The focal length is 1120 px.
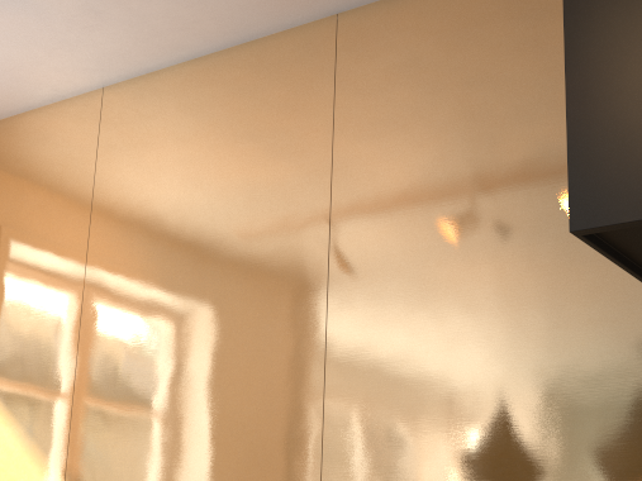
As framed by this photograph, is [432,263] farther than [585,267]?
Yes

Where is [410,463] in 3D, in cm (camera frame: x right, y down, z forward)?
(25, 62, 306)

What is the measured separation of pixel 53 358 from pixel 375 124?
4.85ft

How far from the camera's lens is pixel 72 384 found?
3941mm

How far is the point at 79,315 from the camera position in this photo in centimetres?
402

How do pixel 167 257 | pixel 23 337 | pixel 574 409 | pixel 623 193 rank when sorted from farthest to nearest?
1. pixel 23 337
2. pixel 167 257
3. pixel 574 409
4. pixel 623 193

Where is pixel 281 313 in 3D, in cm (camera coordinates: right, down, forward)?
(-12, 23, 348)

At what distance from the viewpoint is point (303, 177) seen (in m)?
3.58

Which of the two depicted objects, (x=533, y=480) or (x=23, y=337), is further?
(x=23, y=337)

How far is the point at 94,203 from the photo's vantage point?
4.14 meters

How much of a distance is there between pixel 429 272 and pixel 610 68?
0.91 m

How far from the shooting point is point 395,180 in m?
3.36

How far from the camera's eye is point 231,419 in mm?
3480

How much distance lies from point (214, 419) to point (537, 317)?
44.5 inches

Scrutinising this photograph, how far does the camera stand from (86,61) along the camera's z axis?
13.4 ft

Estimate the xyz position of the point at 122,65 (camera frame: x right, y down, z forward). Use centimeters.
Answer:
(-71, -63, 411)

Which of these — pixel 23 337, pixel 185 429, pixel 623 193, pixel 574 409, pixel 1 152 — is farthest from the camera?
pixel 1 152

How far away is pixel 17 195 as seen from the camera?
4421 mm

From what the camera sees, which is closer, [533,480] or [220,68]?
[533,480]

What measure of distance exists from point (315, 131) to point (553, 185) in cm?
89

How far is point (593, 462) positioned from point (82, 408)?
73.8 inches

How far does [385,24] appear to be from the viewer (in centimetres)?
355

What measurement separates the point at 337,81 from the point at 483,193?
707mm
